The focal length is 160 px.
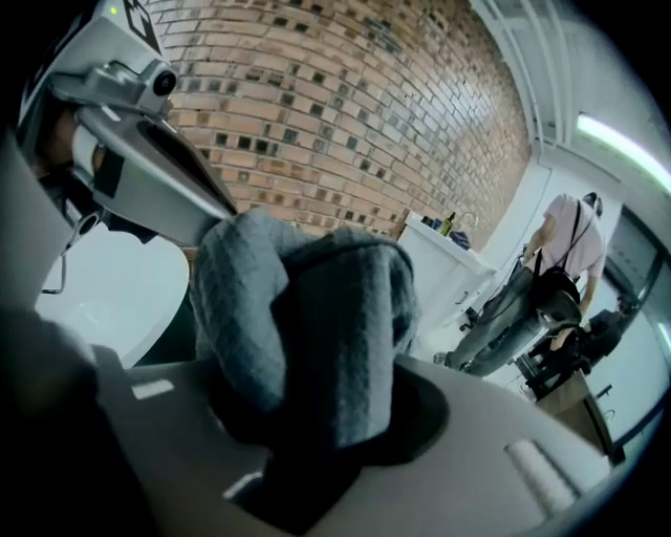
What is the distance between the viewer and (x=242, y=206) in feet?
2.300
